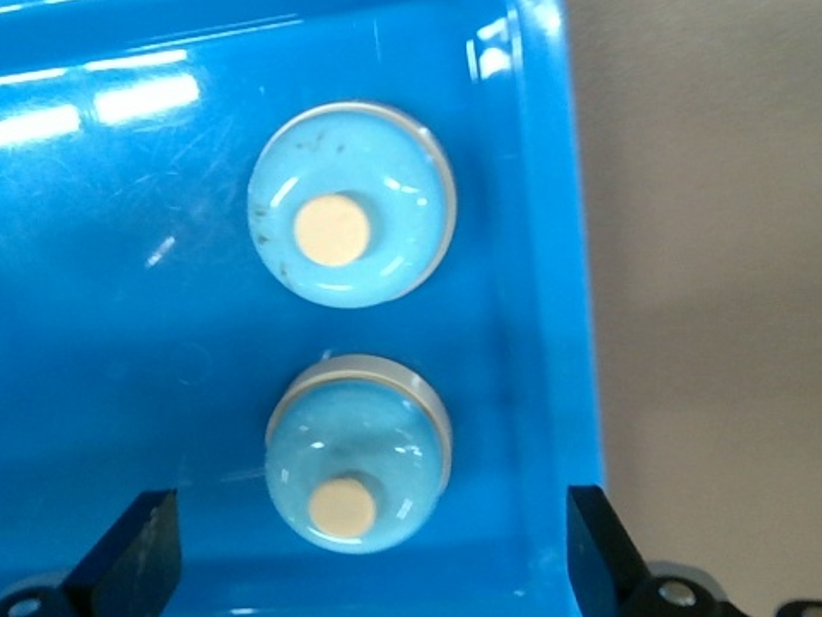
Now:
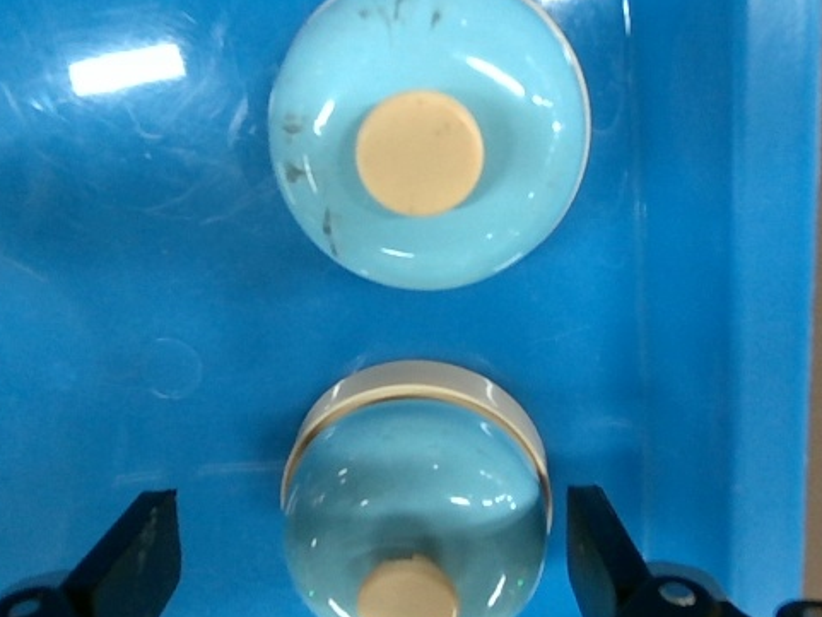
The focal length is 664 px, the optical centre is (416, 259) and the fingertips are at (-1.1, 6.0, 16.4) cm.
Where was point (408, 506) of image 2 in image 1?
[344, 448]
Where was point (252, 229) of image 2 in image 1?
[242, 268]
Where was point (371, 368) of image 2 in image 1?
[322, 360]
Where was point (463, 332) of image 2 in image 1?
[384, 334]
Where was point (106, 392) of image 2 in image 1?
[146, 383]
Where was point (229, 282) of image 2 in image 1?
[229, 304]
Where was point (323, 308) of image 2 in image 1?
[291, 320]
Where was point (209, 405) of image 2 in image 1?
[218, 389]
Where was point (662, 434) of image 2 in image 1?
[521, 403]
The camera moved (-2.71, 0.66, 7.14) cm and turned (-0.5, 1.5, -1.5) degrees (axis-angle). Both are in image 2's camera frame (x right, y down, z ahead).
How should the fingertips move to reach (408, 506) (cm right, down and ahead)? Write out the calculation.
Match in image 1: (344, 448)
Lens distortion: small
Without the rotation = (344, 448) rotated by (0.5, -1.5, 1.5) degrees = (322, 440)
Shift in x = 322 - 408 = -86 px
Pixels from centre = 322 - 416 = -94 px
Depth = (focal length * move right - pixels from centre * move ahead) / shift = (664 * (-2.71) - (-94) * 7.14) / (-86) = (-1799.44 - (-671.16)) / (-86) = -1128.28 / (-86) = 13.1 cm
Right of the camera = (x - centre x) * depth / focal length = (408 - 416) * 13.1 / 664 = -0.2 cm
Down from the camera = (y - centre y) * depth / focal length = (506 - 259) * 13.1 / 664 = 4.9 cm
Offset = (right, down, depth) - fingertips = (-0.2, 4.9, 13.1) - (-1.1, 6.0, 16.4) = (0.9, -1.1, -3.3) cm
Between the fingers? maybe
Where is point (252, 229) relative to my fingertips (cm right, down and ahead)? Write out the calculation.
Match in image 1: (242, 268)
Lens distortion: small
Without the rotation = (242, 268) rotated by (0.5, -1.5, 1.5) degrees = (223, 257)
Shift in x = 223 - 252 = -29 px
Pixels from centre = 223 - 416 = -193 px
Depth = (focal length * move right - pixels from centre * move ahead) / shift = (664 * (-2.71) - (-193) * 7.14) / (-29) = (-1799.44 - (-1378.02)) / (-29) = -421.42 / (-29) = 14.5 cm
Right of the camera = (x - centre x) * depth / focal length = (252 - 416) * 14.5 / 664 = -3.6 cm
Down from the camera = (y - centre y) * depth / focal length = (229 - 259) * 14.5 / 664 = -0.7 cm
Offset = (right, down, depth) - fingertips = (-3.6, -0.7, 14.5) - (-1.1, 6.0, 16.4) = (-2.5, -6.7, -1.9) cm
Between the fingers? no
